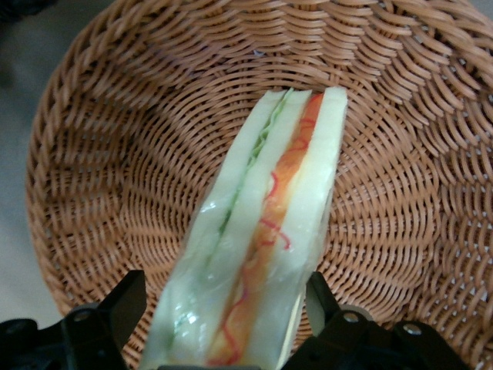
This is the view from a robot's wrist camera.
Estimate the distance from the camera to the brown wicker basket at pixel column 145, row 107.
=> Around 195 millimeters
